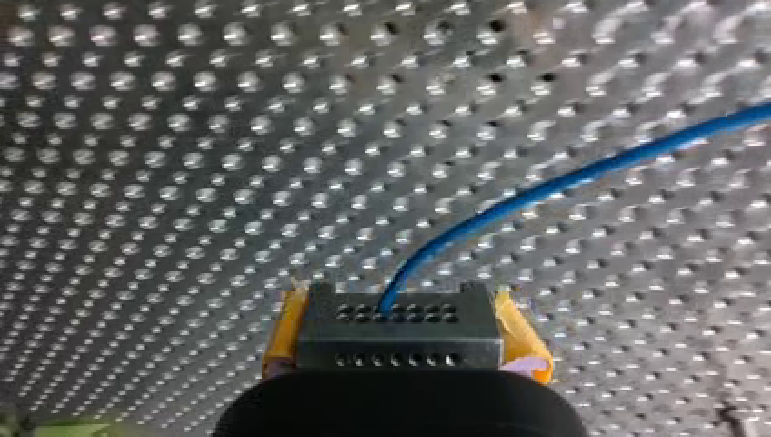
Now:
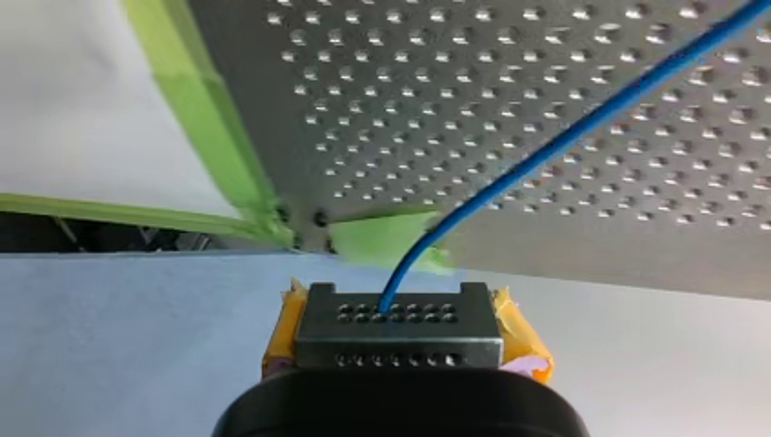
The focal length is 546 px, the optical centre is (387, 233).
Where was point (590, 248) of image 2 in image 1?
out of view
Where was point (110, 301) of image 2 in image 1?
out of view
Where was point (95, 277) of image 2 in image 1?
out of view
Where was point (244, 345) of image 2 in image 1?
out of view
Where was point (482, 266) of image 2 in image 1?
out of view
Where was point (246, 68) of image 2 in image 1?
out of view
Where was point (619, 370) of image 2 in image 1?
out of view
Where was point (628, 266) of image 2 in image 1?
out of view
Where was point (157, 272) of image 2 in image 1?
out of view
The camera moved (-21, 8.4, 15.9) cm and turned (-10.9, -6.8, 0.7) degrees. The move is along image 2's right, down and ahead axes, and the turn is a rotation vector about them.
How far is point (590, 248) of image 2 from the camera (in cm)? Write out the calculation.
In image 1: out of view, so can't triangulate
Estimated depth ≈ 34.0 cm
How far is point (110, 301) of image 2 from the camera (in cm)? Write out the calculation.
In image 1: out of view, so can't triangulate
Estimated depth ≈ 47.4 cm
